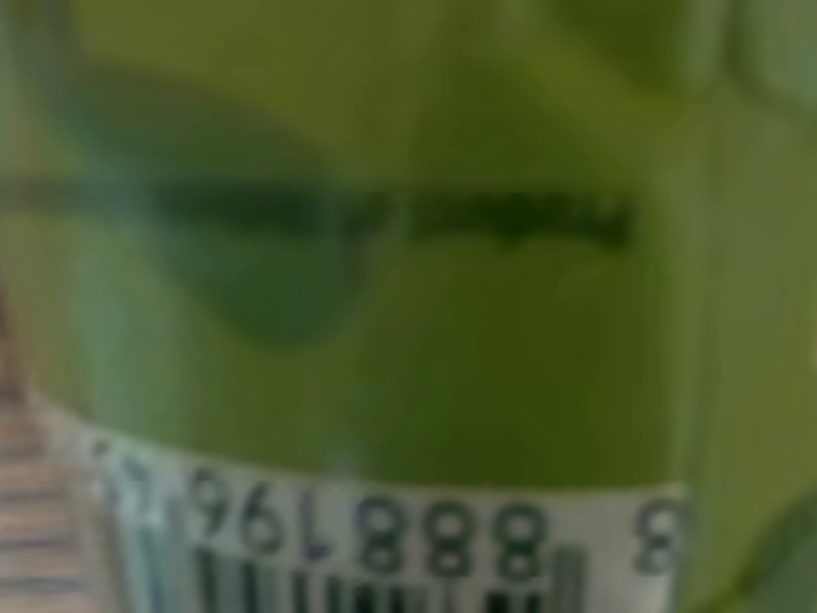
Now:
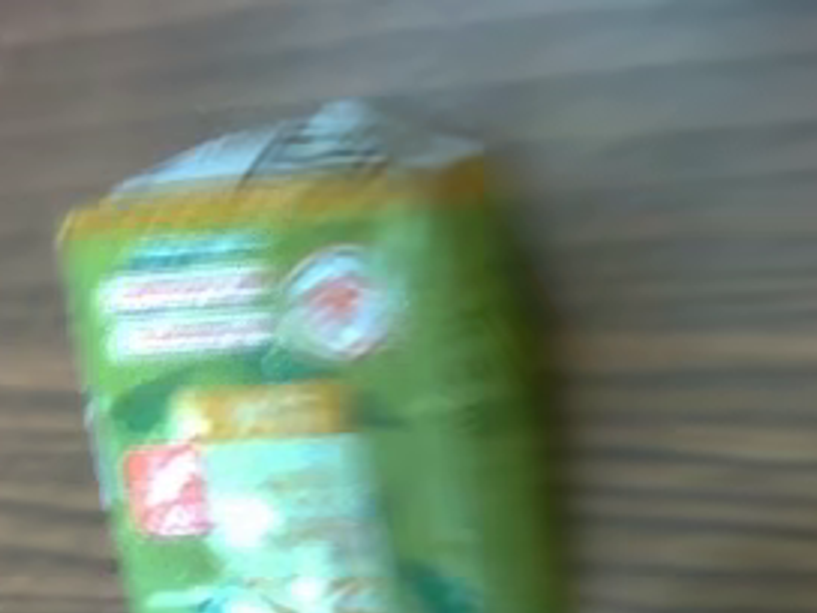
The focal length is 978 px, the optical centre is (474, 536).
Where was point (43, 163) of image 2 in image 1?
out of view
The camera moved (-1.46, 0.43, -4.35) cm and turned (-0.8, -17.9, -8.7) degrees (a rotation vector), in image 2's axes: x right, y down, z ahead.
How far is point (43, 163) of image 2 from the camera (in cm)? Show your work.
Match in image 1: out of view, so can't triangulate
Depth ≈ 16.6 cm
